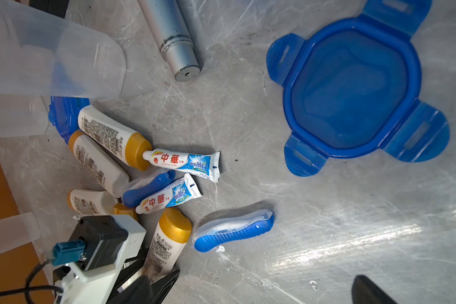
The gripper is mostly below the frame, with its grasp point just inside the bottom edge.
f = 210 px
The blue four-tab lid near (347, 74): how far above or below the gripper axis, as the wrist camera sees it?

0.078 m up

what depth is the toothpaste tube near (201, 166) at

0.211 m

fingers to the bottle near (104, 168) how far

0.269 m

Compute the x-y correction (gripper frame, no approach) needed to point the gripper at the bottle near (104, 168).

0.196 m left and 0.035 m down

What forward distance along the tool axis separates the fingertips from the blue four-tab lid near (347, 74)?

0.091 m

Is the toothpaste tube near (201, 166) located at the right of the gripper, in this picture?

No

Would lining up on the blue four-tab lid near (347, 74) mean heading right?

Yes

